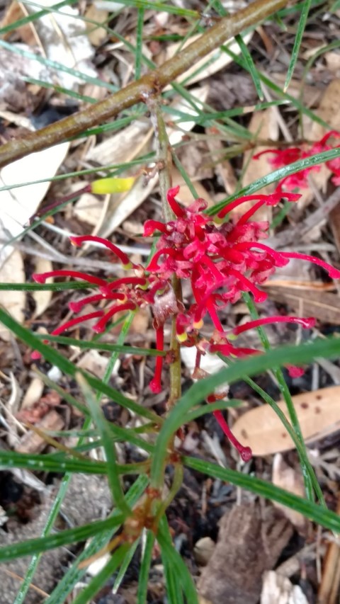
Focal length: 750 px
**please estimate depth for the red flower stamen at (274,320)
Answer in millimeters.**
roughly 199 millimeters

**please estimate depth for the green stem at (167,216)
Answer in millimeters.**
roughly 218 millimeters

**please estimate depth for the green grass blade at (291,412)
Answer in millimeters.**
roughly 204 millimeters

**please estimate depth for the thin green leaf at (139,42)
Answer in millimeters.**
roughly 248 millimeters

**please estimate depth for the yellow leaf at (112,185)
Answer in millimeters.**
roughly 248 millimeters

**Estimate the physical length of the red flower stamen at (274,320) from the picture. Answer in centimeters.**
roughly 2.2 centimeters

